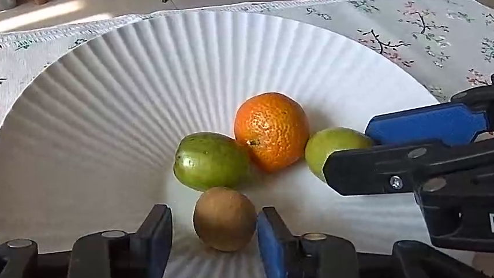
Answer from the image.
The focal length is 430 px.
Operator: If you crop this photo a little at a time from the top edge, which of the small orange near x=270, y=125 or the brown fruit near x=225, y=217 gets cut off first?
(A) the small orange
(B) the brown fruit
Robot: (A) the small orange
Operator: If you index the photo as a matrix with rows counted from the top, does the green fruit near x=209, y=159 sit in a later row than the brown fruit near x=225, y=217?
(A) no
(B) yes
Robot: (A) no
